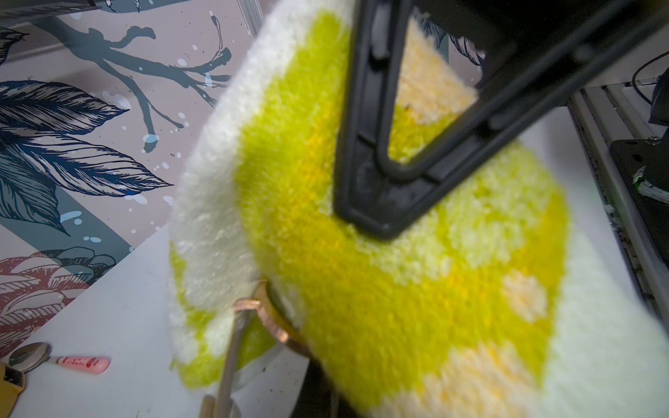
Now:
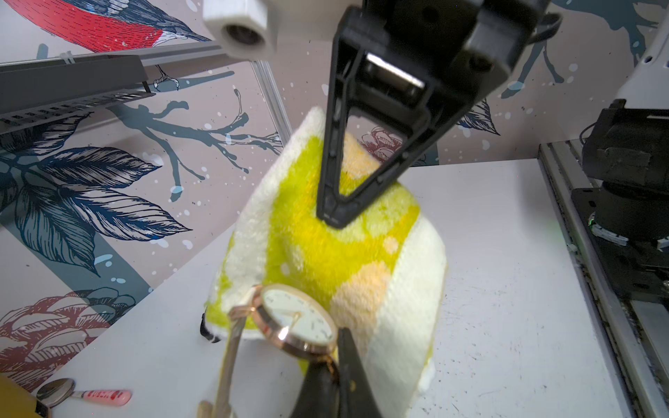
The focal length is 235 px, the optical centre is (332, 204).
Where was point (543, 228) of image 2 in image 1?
[574, 186]
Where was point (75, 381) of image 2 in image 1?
[51, 345]
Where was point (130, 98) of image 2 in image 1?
[67, 10]
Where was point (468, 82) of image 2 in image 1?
moved
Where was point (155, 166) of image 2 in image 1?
[120, 109]
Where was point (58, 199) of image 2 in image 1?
[1, 146]
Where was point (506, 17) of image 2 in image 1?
moved
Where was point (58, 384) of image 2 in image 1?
[31, 348]
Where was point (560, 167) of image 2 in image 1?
[594, 116]
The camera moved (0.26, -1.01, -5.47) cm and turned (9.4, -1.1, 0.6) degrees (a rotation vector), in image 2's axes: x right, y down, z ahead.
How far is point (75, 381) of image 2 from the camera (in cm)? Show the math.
Same point in image 1: (51, 345)
Lens distortion: small, but non-square pixels can throw off triangulation
Estimated depth ≈ 36.9 cm
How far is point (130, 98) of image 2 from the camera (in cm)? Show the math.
Same point in image 1: (67, 10)
Lens distortion: small, but non-square pixels can throw off triangulation
Estimated depth ≈ 40.3 cm
